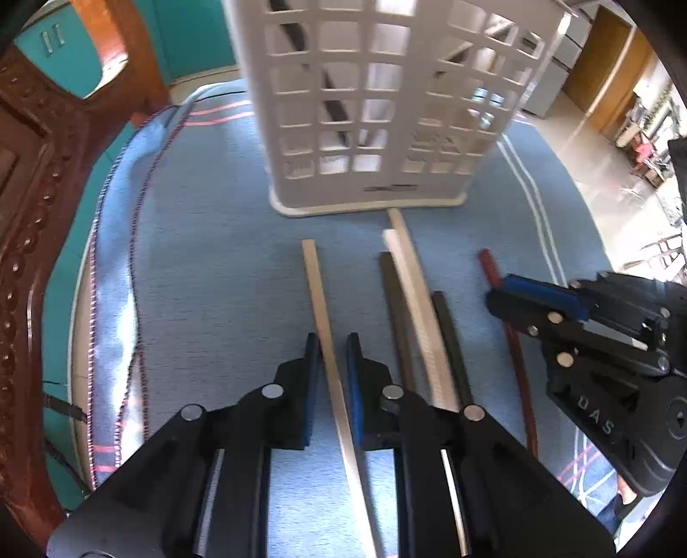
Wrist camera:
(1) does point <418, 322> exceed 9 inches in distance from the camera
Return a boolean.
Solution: False
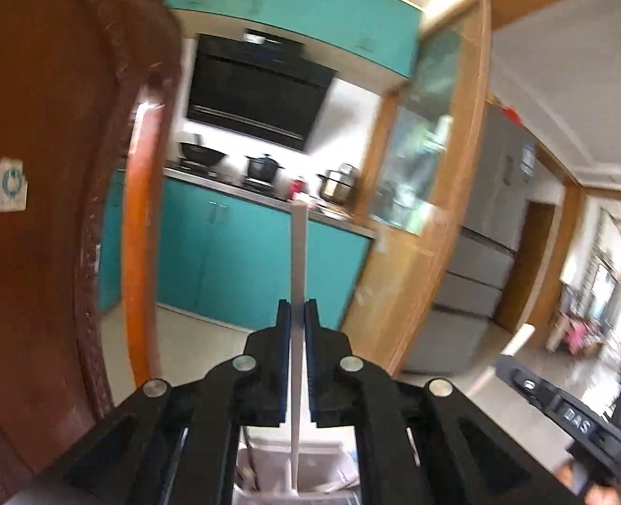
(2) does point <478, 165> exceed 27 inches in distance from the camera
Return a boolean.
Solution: True
